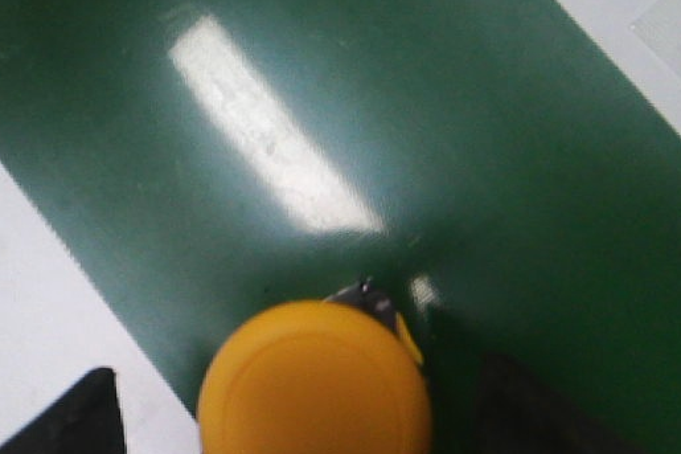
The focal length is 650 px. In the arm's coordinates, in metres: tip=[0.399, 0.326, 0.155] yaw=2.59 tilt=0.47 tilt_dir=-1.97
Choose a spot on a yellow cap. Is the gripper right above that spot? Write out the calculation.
Yellow cap: at (315, 414)
Spot straight below the gripper: (309, 412)
Error right in the picture ≈ 0.004 m
Error up in the picture ≈ 0.005 m
Picture right, in the arm's axes = (cos(yaw), sin(yaw)) = (cos(2.59), sin(2.59)) = (-0.852, 0.524)
Picture up, in the arm's axes = (-sin(yaw), cos(yaw)) = (-0.524, -0.852)
Move = error right · picture right + error up · picture up = 0.004 · (-0.852, 0.524) + 0.005 · (-0.524, -0.852) = (-0.006, -0.002) m
Goal = tip + move = (0.399, 0.326) + (-0.006, -0.002) = (0.393, 0.324) m
Distance to move = √((-0.006)² + (-0.002)²) = 0.006 m
Lined up (within 0.02 m)? 0.006 < 0.02, so yes
